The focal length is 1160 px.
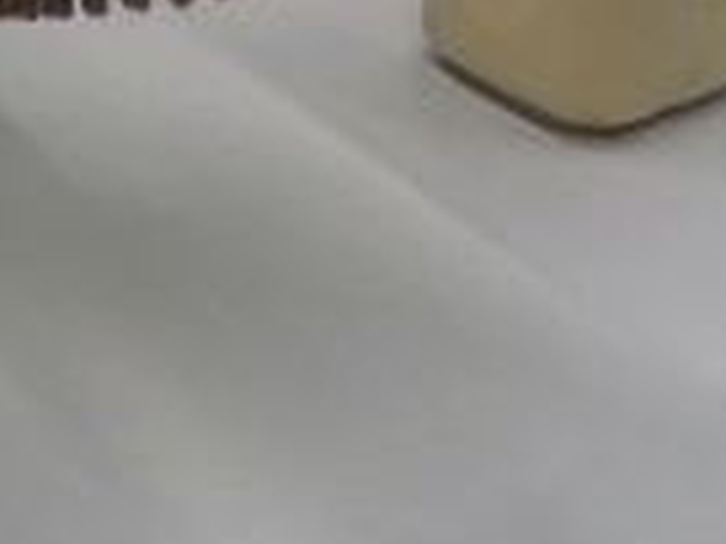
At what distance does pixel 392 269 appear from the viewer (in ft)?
0.890

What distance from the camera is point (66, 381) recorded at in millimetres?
232

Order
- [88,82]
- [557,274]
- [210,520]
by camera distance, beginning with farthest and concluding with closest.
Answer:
[88,82]
[557,274]
[210,520]

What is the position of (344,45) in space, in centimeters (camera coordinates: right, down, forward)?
(-0.7, -7.2, 36.9)

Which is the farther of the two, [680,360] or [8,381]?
[680,360]

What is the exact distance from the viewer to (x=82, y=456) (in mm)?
216

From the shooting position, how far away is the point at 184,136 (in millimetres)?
315

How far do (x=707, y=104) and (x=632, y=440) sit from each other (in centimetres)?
15.2

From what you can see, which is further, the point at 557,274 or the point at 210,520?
the point at 557,274

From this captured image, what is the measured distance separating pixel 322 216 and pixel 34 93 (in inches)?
4.02

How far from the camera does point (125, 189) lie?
0.292 metres

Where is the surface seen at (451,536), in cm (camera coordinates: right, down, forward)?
(1.5, 4.7, 20.7)

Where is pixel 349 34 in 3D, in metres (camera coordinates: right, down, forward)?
(-0.005, -0.076, 0.375)

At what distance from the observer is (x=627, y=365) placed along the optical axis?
249mm

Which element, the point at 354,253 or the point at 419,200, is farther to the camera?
the point at 419,200

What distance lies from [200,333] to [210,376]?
15 mm

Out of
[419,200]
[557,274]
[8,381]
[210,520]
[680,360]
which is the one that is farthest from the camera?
[419,200]

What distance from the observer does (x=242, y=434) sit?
8.82 inches

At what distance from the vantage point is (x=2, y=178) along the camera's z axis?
29.3 centimetres

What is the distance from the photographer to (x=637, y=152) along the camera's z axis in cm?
32.3

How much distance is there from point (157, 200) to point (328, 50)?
99 millimetres

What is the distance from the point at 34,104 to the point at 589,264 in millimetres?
160

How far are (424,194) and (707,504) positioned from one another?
11.3 centimetres
